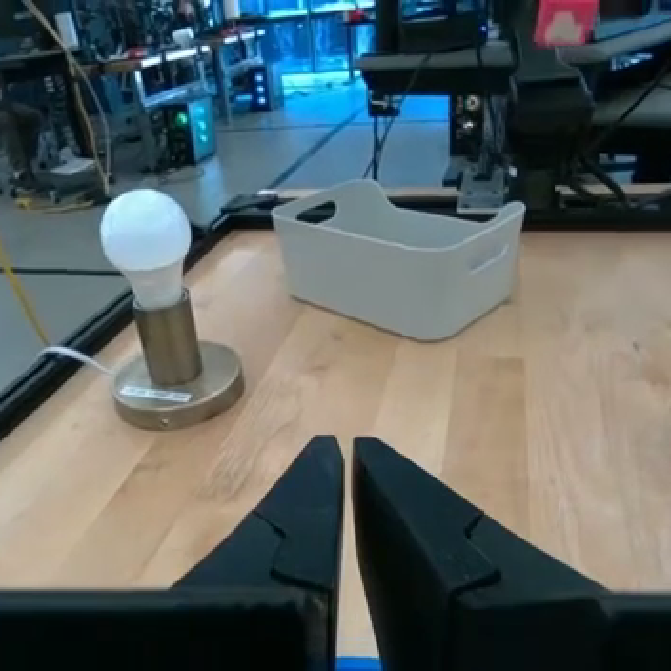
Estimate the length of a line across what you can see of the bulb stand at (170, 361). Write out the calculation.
Real span ≈ 8.5 cm
Opposite edges: (155, 309), (190, 426)
Apparent span = √((190 − 155)² + (426 − 309)²) = 122 px
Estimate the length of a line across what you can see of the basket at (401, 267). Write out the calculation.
Real span ≈ 21.0 cm
Opposite edges: (280, 244), (514, 278)
Apparent span = √((514 − 280)² + (278 − 244)²) = 236 px
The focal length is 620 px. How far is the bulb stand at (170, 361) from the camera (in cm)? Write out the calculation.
Distance from the camera = focal length × real span ÷ apparent span = 620 × 8.5 ÷ 122 = 43.2 cm
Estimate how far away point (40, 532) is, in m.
0.360
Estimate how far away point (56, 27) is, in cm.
355.0
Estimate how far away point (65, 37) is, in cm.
368.7
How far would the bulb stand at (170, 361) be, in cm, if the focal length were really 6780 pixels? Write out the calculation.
Distance from the camera = focal length × real span ÷ apparent span = 6780 × 8.5 ÷ 122 = 472.4 cm
